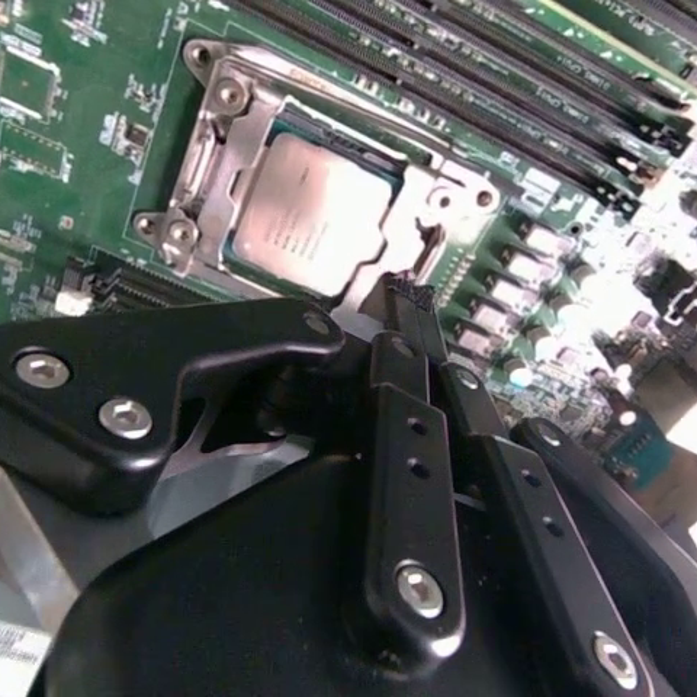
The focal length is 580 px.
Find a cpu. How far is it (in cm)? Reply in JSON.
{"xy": [314, 205], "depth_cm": 17.5}
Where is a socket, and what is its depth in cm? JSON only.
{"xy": [344, 141], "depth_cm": 17.1}
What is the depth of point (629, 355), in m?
0.207
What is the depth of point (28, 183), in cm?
18.3
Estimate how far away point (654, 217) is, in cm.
18.2
